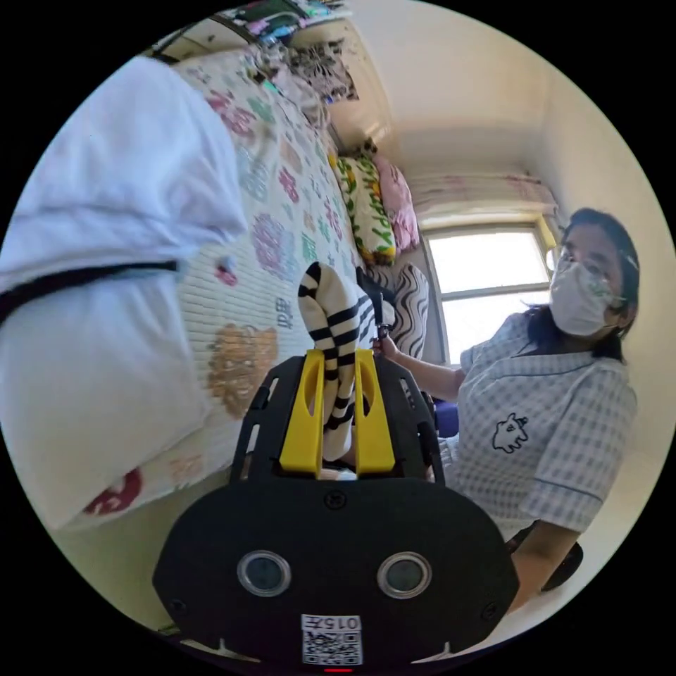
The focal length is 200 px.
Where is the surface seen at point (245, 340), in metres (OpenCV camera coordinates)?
(-0.159, -0.008, 0.311)

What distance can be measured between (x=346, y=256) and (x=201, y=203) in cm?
79.7

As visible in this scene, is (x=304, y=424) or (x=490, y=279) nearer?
(x=304, y=424)

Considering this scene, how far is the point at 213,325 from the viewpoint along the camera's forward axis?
250mm

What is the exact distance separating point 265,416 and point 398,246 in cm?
167.4

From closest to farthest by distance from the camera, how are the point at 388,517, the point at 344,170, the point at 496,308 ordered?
1. the point at 388,517
2. the point at 344,170
3. the point at 496,308

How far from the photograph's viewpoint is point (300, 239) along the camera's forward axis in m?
0.512

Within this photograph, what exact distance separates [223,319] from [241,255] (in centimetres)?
12.8

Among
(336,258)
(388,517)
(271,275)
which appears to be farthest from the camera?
(336,258)

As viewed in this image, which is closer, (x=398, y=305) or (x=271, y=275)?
(x=271, y=275)

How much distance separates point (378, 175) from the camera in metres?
1.246

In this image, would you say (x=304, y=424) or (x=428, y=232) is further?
(x=428, y=232)

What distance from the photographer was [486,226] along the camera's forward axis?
1.516 m

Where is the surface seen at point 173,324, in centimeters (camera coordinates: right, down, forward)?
(-19.9, -2.4, 18.7)

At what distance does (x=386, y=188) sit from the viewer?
4.050ft

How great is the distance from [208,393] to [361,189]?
1552mm

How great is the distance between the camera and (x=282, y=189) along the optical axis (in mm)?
435

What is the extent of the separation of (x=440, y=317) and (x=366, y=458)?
177.6 cm

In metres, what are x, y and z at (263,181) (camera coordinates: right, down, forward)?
(-0.184, -0.397, 0.359)

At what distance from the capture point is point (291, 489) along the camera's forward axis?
4.8cm

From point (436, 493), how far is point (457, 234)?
7.612 feet

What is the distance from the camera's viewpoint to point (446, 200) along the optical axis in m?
1.448

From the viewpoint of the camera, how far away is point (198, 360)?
222 millimetres
